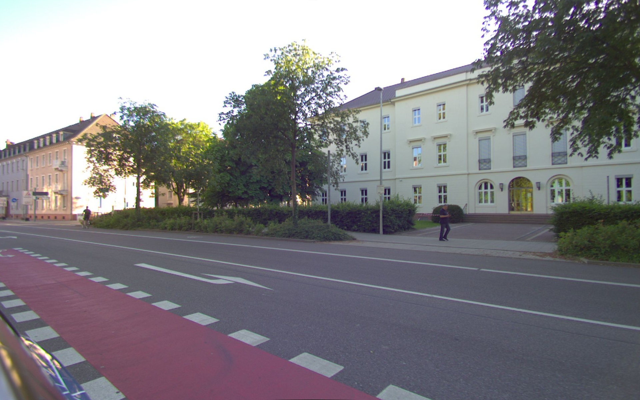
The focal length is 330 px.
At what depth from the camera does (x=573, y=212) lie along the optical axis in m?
14.4

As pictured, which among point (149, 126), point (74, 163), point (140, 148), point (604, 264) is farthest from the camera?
point (74, 163)

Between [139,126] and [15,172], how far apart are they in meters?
55.7

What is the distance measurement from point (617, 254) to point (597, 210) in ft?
19.7

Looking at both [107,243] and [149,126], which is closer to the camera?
[107,243]

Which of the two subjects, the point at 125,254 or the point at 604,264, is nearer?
the point at 604,264

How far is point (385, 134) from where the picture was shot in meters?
37.7

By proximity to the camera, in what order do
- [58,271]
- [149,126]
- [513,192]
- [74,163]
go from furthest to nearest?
[74,163] > [513,192] > [149,126] > [58,271]

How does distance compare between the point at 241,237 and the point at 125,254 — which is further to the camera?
the point at 241,237

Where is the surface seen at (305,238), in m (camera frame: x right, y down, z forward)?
(-0.45, 1.84, 16.07)

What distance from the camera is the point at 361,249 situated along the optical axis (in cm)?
1280

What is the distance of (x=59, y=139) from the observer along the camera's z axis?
53.6 m

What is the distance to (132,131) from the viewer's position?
87.3 ft

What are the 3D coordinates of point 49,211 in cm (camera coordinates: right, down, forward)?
(-4205, 192, 5269)

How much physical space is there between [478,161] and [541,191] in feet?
18.5

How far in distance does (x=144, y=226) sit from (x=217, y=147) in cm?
911

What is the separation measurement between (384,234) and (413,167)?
17198mm

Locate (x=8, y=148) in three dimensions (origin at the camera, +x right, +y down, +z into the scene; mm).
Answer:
(-71057, -11417, 77185)

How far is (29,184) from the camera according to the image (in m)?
58.2

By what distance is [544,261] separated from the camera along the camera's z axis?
30.8 feet

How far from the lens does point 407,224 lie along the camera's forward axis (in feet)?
71.1

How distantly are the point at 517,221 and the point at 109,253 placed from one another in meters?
27.4

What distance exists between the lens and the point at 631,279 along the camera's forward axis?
22.6 ft
